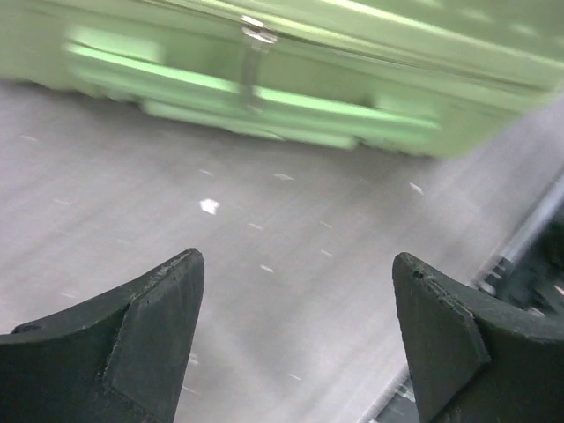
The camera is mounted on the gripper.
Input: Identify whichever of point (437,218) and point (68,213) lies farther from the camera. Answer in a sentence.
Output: That's point (437,218).
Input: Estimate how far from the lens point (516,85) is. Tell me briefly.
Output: Depth: 9.0 inches.
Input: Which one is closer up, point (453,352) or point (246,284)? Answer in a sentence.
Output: Point (453,352) is nearer the lens.
